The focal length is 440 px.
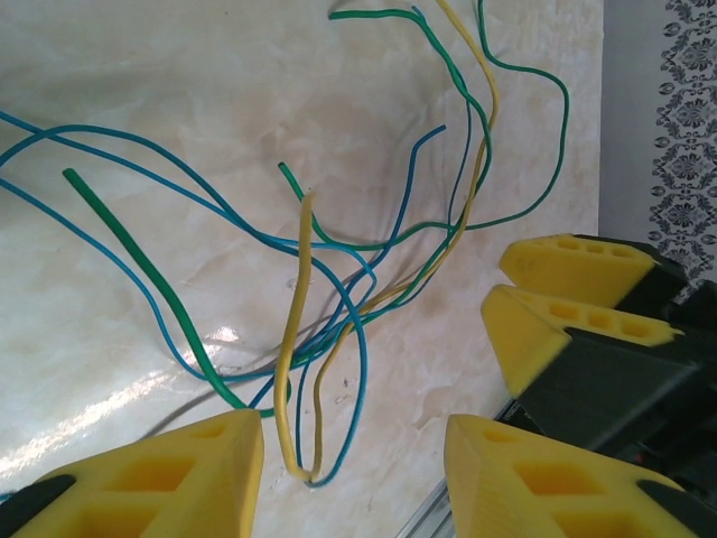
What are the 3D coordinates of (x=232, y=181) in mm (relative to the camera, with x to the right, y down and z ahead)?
(-49, -38, 182)

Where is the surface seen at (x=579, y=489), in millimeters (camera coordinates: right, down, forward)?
(36, 34, 69)

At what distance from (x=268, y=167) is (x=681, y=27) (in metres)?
0.517

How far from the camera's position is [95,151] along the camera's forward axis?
145 mm

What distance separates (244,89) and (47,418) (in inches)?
5.57

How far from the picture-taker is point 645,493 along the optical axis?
0.201 ft

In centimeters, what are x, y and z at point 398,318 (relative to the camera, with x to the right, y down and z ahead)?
(2.9, 2.9, 27.5)

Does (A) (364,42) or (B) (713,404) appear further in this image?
(A) (364,42)

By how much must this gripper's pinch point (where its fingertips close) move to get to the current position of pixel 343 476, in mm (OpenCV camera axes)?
(-5, 87, 168)

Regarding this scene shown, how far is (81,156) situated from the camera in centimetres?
14.2

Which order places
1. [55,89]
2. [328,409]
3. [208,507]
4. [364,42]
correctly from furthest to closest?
[328,409] → [364,42] → [55,89] → [208,507]

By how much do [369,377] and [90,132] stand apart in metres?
0.189

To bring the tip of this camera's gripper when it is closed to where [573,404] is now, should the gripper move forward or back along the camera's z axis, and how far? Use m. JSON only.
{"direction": "forward", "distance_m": 0.060}

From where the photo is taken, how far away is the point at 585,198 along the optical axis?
0.481 m

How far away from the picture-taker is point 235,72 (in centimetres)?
17.6

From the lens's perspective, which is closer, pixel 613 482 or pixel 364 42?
pixel 613 482

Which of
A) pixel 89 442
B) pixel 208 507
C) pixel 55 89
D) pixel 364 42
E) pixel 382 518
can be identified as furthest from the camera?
pixel 382 518

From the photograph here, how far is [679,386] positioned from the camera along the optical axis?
13.8 centimetres

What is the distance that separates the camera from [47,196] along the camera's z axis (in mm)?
138

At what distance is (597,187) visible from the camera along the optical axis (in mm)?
506

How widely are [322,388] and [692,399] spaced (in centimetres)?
16.0

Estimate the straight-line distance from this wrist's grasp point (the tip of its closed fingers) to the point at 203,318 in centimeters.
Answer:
10.9

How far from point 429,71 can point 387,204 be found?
0.085 metres

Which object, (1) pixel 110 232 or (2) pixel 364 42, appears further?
(2) pixel 364 42

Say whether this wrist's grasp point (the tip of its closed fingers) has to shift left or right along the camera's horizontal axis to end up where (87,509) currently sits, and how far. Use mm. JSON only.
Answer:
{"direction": "left", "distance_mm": 36}

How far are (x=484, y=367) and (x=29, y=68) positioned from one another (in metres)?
0.346

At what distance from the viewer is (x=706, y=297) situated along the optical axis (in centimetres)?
17.6
